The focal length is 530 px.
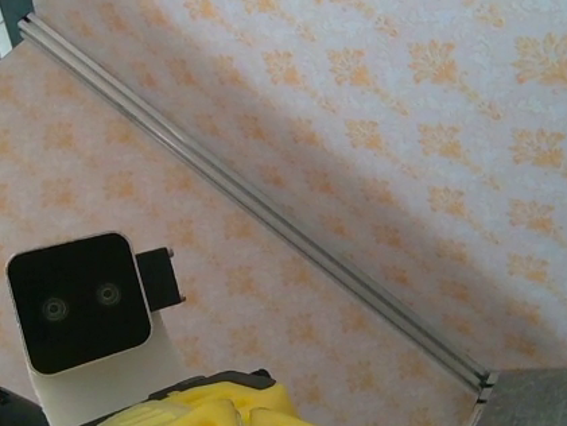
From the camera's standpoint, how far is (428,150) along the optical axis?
57.3 centimetres

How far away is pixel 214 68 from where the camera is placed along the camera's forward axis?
677 mm

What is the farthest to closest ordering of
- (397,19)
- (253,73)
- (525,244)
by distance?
1. (253,73)
2. (525,244)
3. (397,19)

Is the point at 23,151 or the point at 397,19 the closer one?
the point at 397,19

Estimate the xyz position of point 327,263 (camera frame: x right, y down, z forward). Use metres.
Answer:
(0.071, 0.083, 0.859)

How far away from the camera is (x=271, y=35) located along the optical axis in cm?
57.5

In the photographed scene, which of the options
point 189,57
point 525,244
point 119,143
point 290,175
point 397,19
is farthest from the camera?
point 119,143

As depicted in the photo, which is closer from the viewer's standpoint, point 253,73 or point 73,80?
point 253,73

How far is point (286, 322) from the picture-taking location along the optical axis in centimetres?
82.6

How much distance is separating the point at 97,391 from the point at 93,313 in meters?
0.03

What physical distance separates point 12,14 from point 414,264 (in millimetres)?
2716

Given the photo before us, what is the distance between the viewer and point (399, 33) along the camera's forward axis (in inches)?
18.96

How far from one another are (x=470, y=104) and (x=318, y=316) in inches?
17.80

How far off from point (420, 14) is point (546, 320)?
43.5 cm

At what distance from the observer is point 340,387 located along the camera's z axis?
32.28 inches

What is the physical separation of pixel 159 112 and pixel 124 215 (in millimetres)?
176

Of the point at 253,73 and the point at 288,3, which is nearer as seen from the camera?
the point at 288,3

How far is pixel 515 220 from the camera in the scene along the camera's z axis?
22.76 inches

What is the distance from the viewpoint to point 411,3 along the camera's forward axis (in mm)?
453

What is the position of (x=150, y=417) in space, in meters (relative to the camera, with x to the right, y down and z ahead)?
(-0.033, 0.051, 0.127)

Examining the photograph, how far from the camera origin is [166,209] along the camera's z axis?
0.83 metres

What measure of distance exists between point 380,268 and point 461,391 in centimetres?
25.7

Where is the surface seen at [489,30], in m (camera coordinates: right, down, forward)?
(0.163, -0.145, 0.433)
